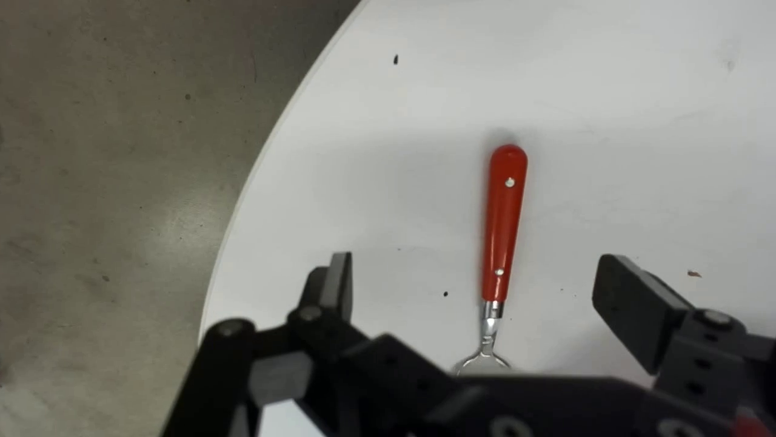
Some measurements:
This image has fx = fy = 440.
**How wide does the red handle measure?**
About 1.6 centimetres.

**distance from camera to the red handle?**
About 20.9 centimetres.

